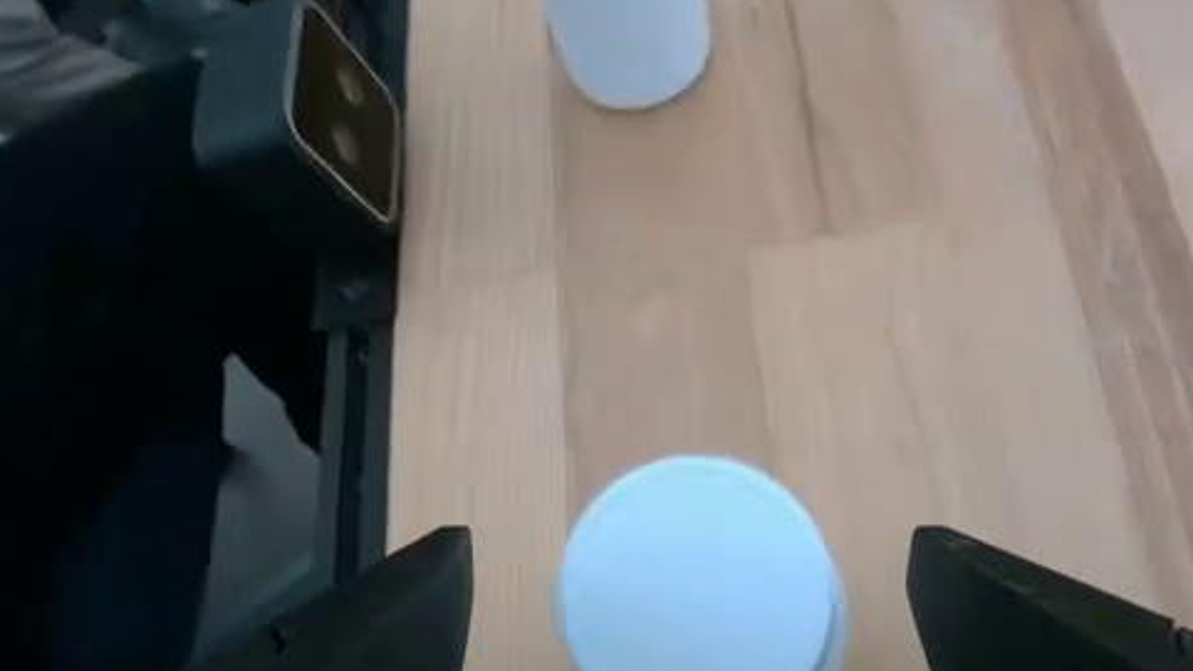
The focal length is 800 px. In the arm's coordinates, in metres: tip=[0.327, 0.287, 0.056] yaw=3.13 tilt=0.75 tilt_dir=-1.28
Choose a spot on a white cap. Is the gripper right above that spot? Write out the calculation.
White cap: at (699, 600)
Where the gripper would land: (688, 554)
Error right in the image: about 0.003 m
Error up in the image: about -0.008 m
Image right, in the arm's axes = (cos(yaw), sin(yaw)) = (cos(3.13), sin(3.13)) = (-1.000, 0.012)
Image up, in the arm's axes = (-sin(yaw), cos(yaw)) = (-0.012, -1.000)
Move = error right * image right + error up * image up = 0.003 * (-1.000, 0.012) + (-0.008) * (-0.012, -1.000) = (-0.003, 0.008) m
New position = tip + move = (0.327, 0.287) + (-0.003, 0.008) = (0.324, 0.295) m
Length of the move = sqrt((-0.003)^2 + 0.008^2) = 0.009 m
Lined up (within 0.02 m)? 0.009 < 0.02, so yes
